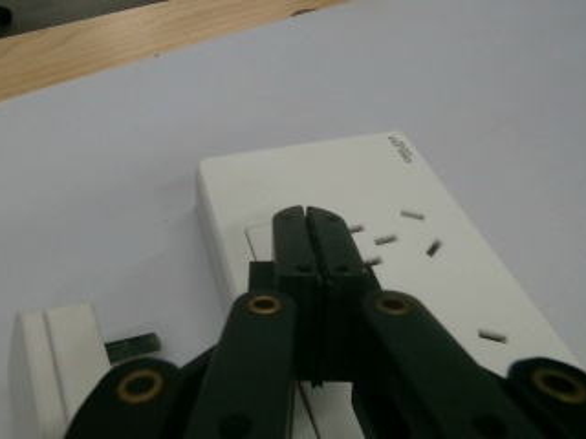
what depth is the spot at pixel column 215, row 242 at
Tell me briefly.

12.4cm from the camera.

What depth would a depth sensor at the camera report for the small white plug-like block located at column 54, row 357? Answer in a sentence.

I'd say 8.1cm.

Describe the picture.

A black gripper with closed fingers is over a flat white plastic device with small slots, with a smaller white piece with a dark prong to the left, all on a pale surface with a wooden edge behind.

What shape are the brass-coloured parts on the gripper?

Round rings

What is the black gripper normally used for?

It is used for grasping and holding objects.

